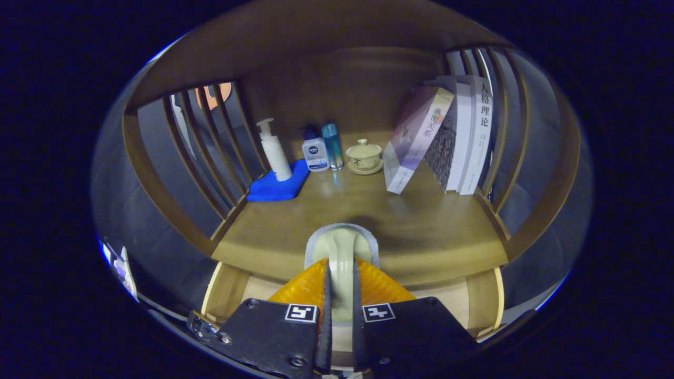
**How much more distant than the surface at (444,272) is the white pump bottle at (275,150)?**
8.1 inches

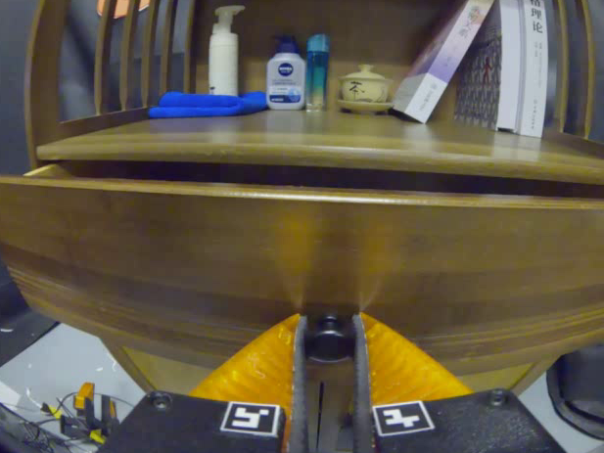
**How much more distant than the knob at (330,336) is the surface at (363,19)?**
10.4 inches

